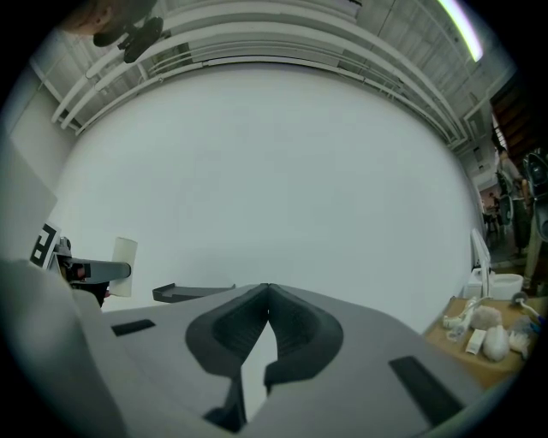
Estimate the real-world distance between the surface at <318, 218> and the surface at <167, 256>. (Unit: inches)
17.3 inches.
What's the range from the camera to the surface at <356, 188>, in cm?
40.3 centimetres.
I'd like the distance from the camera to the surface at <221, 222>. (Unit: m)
0.328 metres.
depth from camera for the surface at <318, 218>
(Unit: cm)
35.8 centimetres.
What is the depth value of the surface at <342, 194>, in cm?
39.0 centimetres.
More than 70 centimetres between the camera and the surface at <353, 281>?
No.
